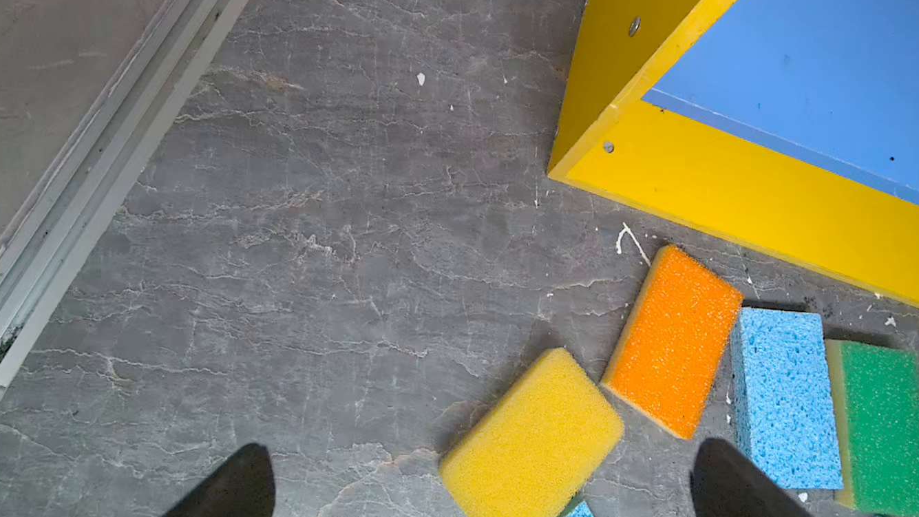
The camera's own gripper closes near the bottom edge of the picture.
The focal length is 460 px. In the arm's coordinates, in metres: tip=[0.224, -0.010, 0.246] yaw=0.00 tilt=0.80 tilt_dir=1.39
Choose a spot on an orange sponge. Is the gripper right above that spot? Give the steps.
Orange sponge: pixel (686, 308)
Where the gripper would land: (419, 403)
Gap right in the image: about 0.198 m
Gap up in the image: about 0.060 m
Image right, in the arm's axes = (cos(yaw), sin(yaw)) = (cos(0.00), sin(0.00)) = (1.000, 0.000)
Image up, in the arm's axes = (-sin(yaw), cos(yaw)) = (0.000, 1.000)
Move = gap right * image right + gap up * image up = 0.198 * (1.000, 0.000) + 0.060 * (0.000, 1.000) = (0.198, 0.060) m
Goal = tip + move = (0.224, -0.010) + (0.198, 0.060) = (0.422, 0.050) m
Length of the move = sqrt(0.198^2 + 0.060^2) = 0.207 m
Lined up (within 0.02 m)? 0.207 >= 0.02, so no
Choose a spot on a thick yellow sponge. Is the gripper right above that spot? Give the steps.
Thick yellow sponge: pixel (539, 443)
Where the gripper would land: (419, 403)
Gap right in the image: about 0.077 m
Gap up in the image: about -0.023 m
Image right, in the arm's axes = (cos(yaw), sin(yaw)) = (cos(0.00), sin(0.00)) = (1.000, 0.000)
Image up, in the arm's axes = (-sin(yaw), cos(yaw)) = (0.000, 1.000)
Move = gap right * image right + gap up * image up = 0.077 * (1.000, 0.000) + (-0.023) * (0.000, 1.000) = (0.077, -0.023) m
Goal = tip + move = (0.224, -0.010) + (0.077, -0.023) = (0.301, -0.033) m
Length of the move = sqrt(0.077^2 + (-0.023)^2) = 0.080 m
Lined up (within 0.02 m)? 0.080 >= 0.02, so no
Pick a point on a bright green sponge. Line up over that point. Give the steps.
Bright green sponge: pixel (874, 374)
Where the gripper would land: (419, 403)
Gap right in the image: about 0.356 m
Gap up in the image: about 0.013 m
Image right, in the arm's axes = (cos(yaw), sin(yaw)) = (cos(0.00), sin(0.00)) = (1.000, 0.000)
Image up, in the arm's axes = (-sin(yaw), cos(yaw)) = (0.000, 1.000)
Move = gap right * image right + gap up * image up = 0.356 * (1.000, 0.000) + 0.013 * (0.000, 1.000) = (0.356, 0.013) m
Goal = tip + move = (0.224, -0.010) + (0.356, 0.013) = (0.580, 0.003) m
Length of the move = sqrt(0.356^2 + 0.013^2) = 0.356 m
Lined up before the move (within 0.02 m)? 0.356 >= 0.02, so no
